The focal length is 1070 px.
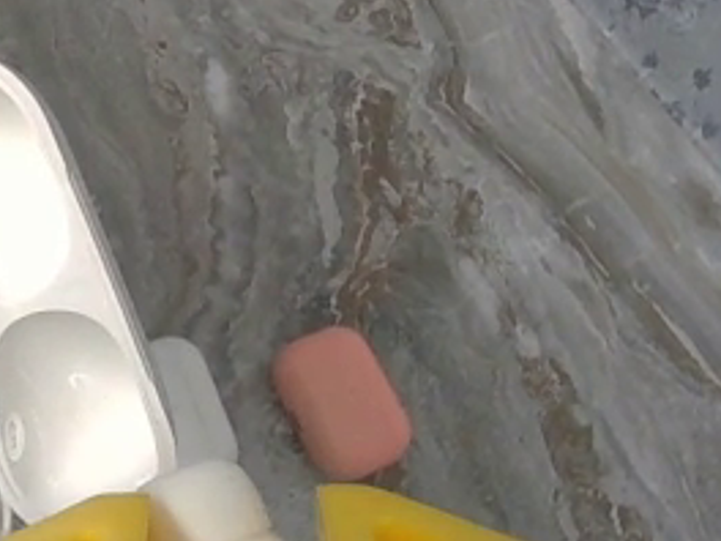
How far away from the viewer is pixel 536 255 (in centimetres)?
54.2

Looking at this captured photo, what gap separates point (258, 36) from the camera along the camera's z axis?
1.734 feet

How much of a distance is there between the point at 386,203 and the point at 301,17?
0.368 feet

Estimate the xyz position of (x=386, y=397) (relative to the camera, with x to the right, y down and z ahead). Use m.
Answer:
(0.009, 0.050, 0.444)

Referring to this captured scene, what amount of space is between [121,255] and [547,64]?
0.290m

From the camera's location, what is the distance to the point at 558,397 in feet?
1.667

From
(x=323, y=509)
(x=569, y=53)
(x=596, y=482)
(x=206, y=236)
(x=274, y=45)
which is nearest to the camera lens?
(x=323, y=509)

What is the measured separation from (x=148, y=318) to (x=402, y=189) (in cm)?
15.1

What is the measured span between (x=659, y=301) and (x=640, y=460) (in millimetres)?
90

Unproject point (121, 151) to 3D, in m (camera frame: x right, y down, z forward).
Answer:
(-0.106, -0.053, 0.464)

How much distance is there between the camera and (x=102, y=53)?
48.3 cm

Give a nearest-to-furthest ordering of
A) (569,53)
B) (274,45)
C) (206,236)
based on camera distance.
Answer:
(206,236), (274,45), (569,53)

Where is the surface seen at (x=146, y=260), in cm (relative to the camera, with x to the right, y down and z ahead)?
(-9.1, -0.4, 44.6)

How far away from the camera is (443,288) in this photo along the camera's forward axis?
1.666 ft

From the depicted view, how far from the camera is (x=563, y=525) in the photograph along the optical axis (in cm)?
47.8

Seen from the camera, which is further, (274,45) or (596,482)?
(274,45)

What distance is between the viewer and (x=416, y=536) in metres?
0.086

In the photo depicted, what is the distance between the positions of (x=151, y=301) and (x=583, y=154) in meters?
0.266

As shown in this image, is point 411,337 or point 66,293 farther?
point 411,337

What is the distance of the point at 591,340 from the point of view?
53.2 cm

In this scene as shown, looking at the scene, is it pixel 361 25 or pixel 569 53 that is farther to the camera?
pixel 569 53

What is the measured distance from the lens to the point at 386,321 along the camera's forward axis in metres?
0.486

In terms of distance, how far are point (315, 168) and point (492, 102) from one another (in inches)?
4.90
